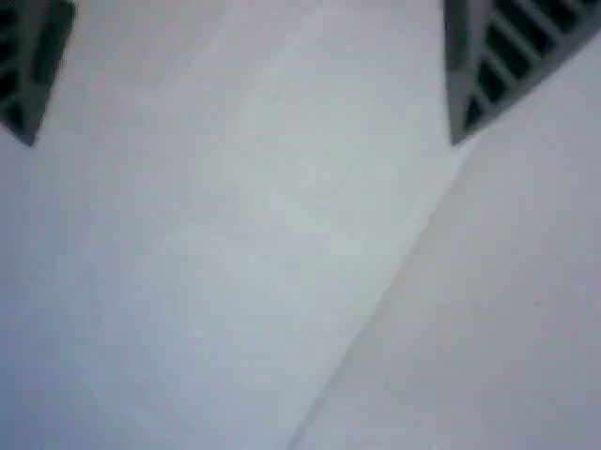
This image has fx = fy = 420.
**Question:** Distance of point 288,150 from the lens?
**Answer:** Depth: 25.3 centimetres.

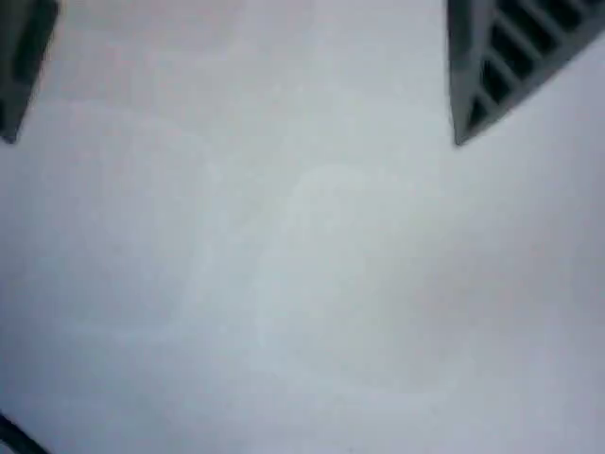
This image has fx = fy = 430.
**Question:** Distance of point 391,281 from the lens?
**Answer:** Depth: 22.8 centimetres.

